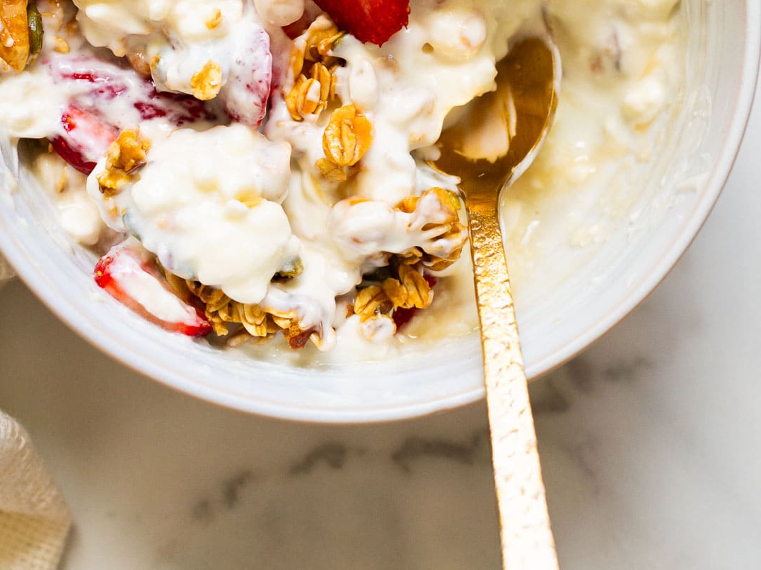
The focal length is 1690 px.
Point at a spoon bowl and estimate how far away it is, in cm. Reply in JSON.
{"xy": [505, 121], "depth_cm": 31.4}
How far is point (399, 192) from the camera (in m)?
0.30
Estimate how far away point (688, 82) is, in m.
0.30
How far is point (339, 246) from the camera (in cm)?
30.0
